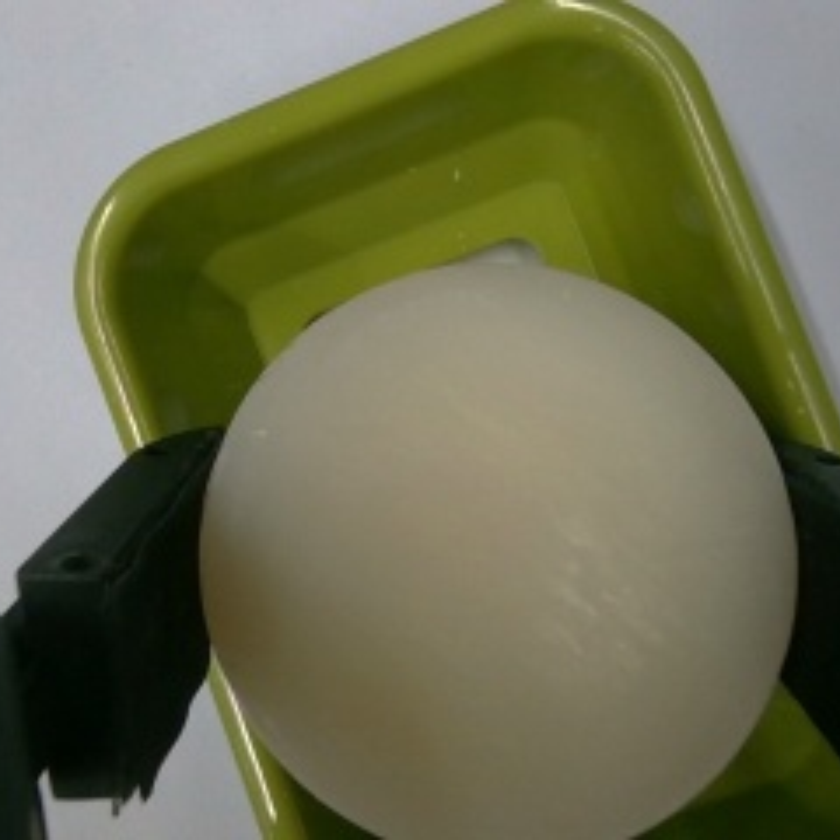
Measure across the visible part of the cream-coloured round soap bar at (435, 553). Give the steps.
Actual size ≈ 6.1 cm
Edges: (204, 553), (792, 553)
Size in pixels = 792 - 204 = 588 px
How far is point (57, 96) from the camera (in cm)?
14.4
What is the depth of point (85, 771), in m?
0.069
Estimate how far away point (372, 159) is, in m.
0.115
